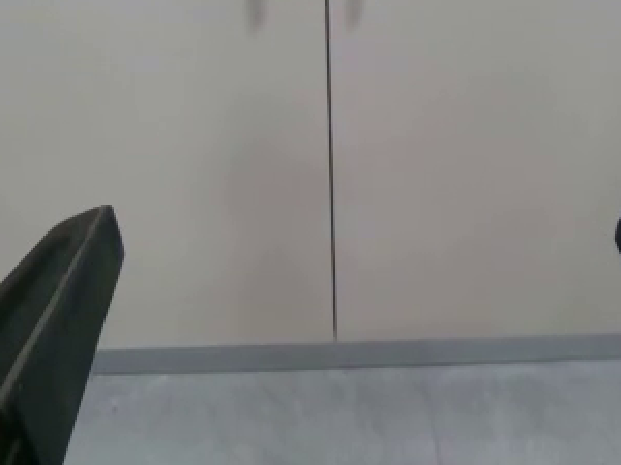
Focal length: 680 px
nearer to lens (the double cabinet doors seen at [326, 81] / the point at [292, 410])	the double cabinet doors seen at [326, 81]
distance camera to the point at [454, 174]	68.0 centimetres
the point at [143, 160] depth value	66.1 centimetres
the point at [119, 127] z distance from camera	63.6 centimetres
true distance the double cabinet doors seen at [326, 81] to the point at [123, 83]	18.1 centimetres
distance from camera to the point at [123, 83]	60.8 centimetres
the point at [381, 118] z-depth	63.8 centimetres
